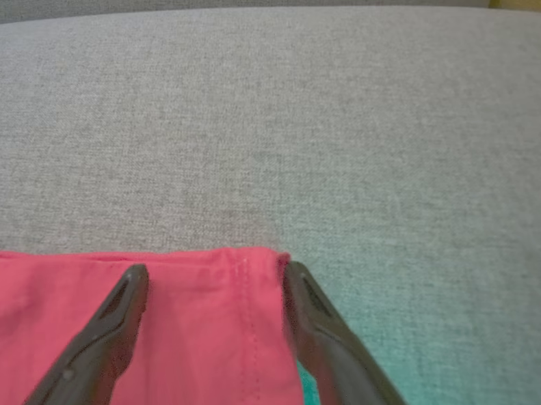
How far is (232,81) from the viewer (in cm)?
16.0

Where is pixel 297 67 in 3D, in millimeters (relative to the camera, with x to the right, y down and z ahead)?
(11, -61, 168)

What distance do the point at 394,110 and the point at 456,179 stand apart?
38 millimetres

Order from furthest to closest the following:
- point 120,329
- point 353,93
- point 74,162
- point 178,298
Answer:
point 353,93 → point 74,162 → point 178,298 → point 120,329

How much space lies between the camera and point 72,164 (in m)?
0.128

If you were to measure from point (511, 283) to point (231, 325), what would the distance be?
0.091 m

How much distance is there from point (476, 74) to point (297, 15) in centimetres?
9.5

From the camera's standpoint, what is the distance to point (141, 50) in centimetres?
17.2

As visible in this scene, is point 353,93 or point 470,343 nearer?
point 470,343

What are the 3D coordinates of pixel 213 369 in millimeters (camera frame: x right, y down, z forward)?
(-16, 49, 93)

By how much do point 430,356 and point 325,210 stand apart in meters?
0.056

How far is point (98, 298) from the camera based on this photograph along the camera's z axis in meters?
0.099

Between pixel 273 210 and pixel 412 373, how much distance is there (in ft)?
0.219

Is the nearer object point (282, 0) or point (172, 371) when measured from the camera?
point (172, 371)

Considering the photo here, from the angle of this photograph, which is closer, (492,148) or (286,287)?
(286,287)

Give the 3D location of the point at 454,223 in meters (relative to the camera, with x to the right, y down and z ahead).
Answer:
(0.063, 0.008, 0.128)

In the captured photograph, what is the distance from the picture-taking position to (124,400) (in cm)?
8.5

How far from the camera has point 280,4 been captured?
0.299 m

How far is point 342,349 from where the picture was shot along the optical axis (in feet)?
0.245

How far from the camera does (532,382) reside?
10.4cm

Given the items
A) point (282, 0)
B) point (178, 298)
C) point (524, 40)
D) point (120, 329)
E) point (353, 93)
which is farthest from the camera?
point (282, 0)

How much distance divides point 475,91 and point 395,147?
5.2 centimetres

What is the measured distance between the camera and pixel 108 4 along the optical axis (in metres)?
0.289
